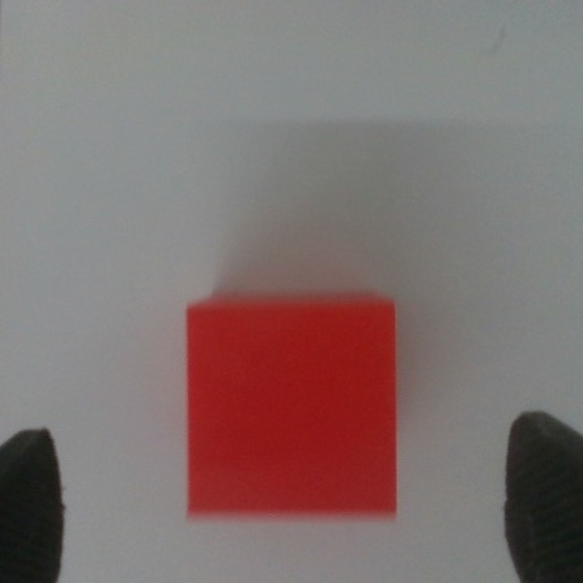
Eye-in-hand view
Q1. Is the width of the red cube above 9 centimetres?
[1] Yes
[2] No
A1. 2

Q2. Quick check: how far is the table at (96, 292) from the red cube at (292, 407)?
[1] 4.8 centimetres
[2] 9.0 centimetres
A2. 2

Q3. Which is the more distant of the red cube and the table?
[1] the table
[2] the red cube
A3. 1

